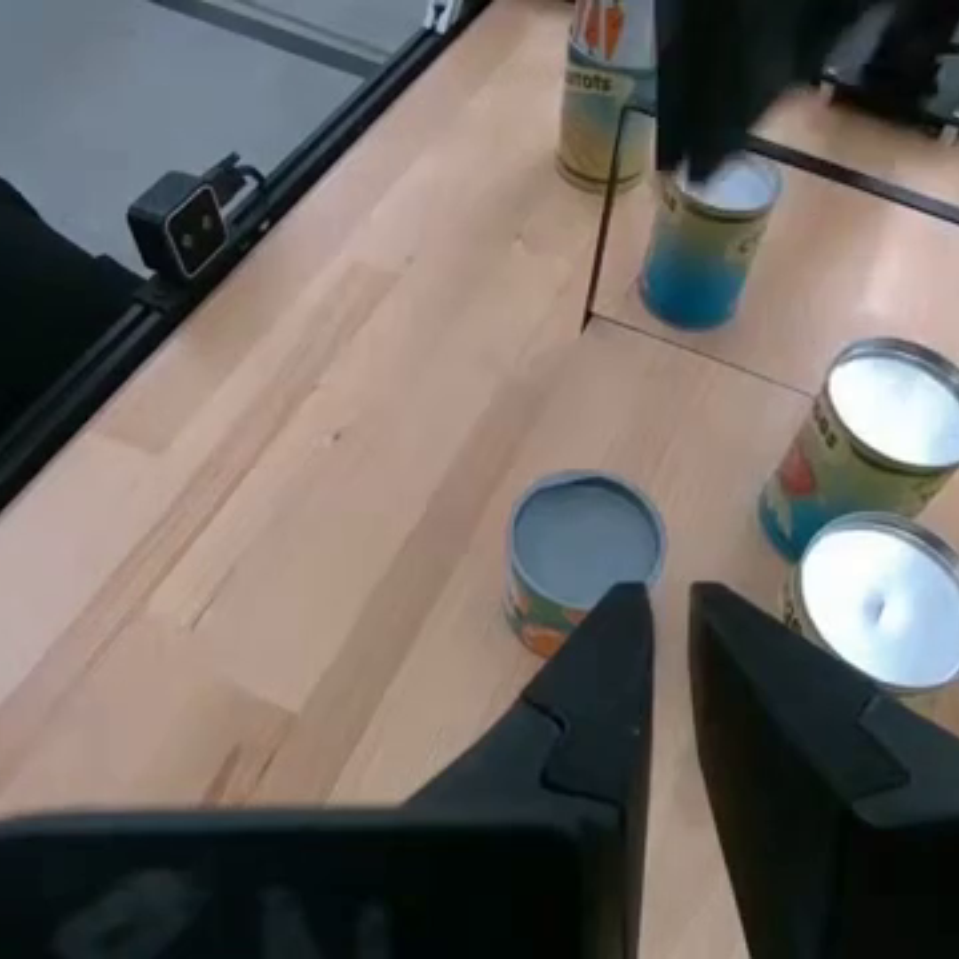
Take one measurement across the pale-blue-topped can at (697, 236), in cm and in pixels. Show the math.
Physical span ≈ 6.2 cm
Opposite edges: (654, 227), (758, 249)
Span in the image = √((758 − 654)² + (249 − 227)²) = 106 px
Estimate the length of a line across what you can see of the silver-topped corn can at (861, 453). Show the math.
Physical span ≈ 5.9 cm
Opposite edges: (806, 423), (934, 494)
Span in the image = √((934 − 806)² + (494 − 423)²) = 146 px
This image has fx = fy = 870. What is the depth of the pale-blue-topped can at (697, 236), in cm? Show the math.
Distance = focal length × physical span ÷ span in the image = 870 × 6.2 ÷ 106 = 50.9 cm
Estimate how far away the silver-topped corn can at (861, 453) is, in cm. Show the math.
Distance = focal length × physical span ÷ span in the image = 870 × 5.9 ÷ 146 = 35.2 cm
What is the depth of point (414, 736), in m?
0.353
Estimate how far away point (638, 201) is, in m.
0.622
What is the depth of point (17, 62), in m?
1.861
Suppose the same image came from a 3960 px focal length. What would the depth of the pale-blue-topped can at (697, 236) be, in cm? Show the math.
Distance = focal length × physical span ÷ span in the image = 3960 × 6.2 ÷ 106 = 231.6 cm
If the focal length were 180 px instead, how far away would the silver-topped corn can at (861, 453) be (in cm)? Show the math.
Distance = focal length × physical span ÷ span in the image = 180 × 5.9 ÷ 146 = 7.3 cm
